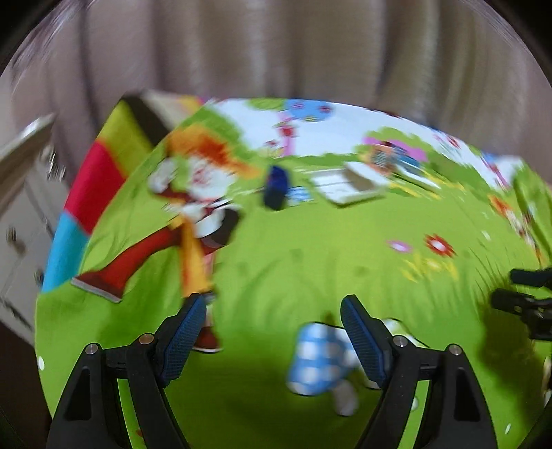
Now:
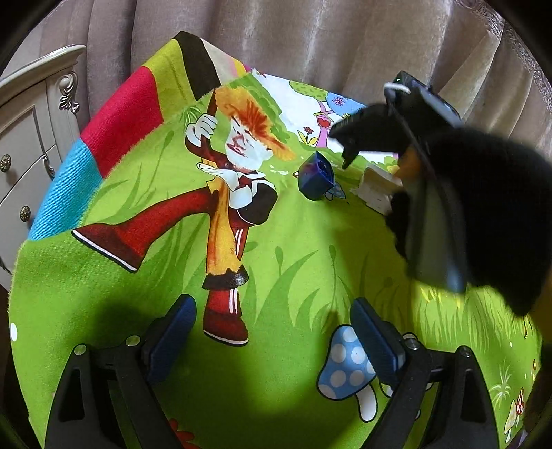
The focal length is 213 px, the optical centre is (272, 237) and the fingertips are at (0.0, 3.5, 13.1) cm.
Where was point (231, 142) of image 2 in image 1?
[192, 178]
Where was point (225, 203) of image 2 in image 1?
[191, 234]
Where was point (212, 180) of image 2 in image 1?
[174, 218]
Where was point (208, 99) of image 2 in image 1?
[164, 146]
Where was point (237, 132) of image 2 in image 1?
[196, 167]
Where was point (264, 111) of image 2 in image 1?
[223, 138]
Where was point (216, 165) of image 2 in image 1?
[180, 203]
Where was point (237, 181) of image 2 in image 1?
[201, 213]
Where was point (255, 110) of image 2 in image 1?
[212, 140]
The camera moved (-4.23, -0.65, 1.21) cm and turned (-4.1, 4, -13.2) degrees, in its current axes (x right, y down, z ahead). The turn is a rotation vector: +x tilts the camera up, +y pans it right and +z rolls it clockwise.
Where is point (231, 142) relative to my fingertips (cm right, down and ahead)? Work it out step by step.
Same point in image 1: (192, 178)
Lens distortion: small
Without the rotation = (192, 178) rotated by (4.1, -4, 13.2) degrees = (191, 140)
Parallax in x = 191 - 231 = -40 px
Pixels from centre = 191 - 272 = -81 px
Depth = (focal length * move right - pixels from centre * move ahead) / parallax = (213 * (-4.23) - (-81) * 1.21) / (-40) = (-900.99 - (-98.01)) / (-40) = -802.98 / (-40) = 20.1 cm
Right of the camera ≈ -4.3 cm
Down from the camera ≈ -9.8 cm
From the fingertips = (right, down, depth) - fingertips = (-4.3, -9.8, 20.1) - (0.0, 3.5, 13.1) = (-4.3, -13.3, 7.0) cm
Would the fingertips close on that exact spot? no
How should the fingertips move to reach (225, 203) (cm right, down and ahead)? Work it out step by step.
Same point in image 1: (191, 234)
Lens distortion: small
Without the rotation = (191, 234) rotated by (4.1, -4, 13.2) degrees = (178, 198)
Parallax in x = 178 - 225 = -47 px
Pixels from centre = 178 - 272 = -94 px
Depth = (focal length * move right - pixels from centre * move ahead) / parallax = (213 * (-4.23) - (-94) * 1.21) / (-47) = (-900.99 - (-113.74)) / (-47) = -787.25 / (-47) = 16.8 cm
Right of the camera = (x - centre x) * depth / focal length = (225 - 272) * 16.8 / 213 = -3.7 cm
Down from the camera = (y - centre y) * depth / focal length = (203 - 237) * 16.8 / 213 = -2.7 cm
From the fingertips = (right, down, depth) - fingertips = (-3.7, -2.7, 16.8) - (0.0, 3.5, 13.1) = (-3.7, -6.2, 3.7) cm
Would the fingertips close on that exact spot? no
